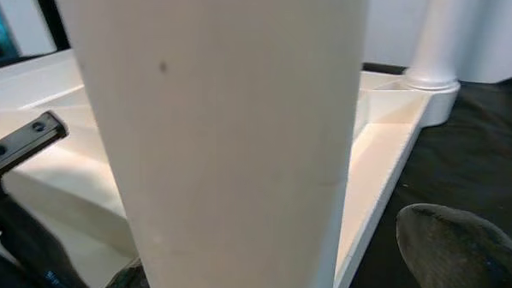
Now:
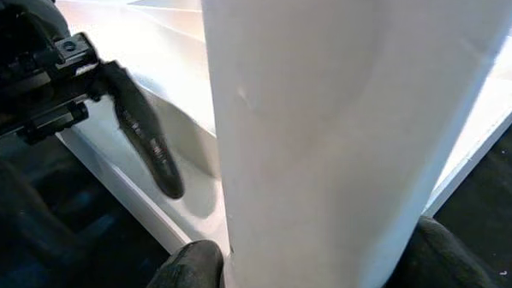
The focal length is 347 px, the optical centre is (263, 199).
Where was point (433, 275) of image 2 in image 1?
on the gripper
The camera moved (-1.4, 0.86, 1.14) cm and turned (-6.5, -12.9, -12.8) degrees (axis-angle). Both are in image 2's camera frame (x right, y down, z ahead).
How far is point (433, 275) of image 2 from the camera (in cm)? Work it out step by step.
In image 1: it moves with the camera, so can't triangulate
Estimated depth ≈ 6.4 cm
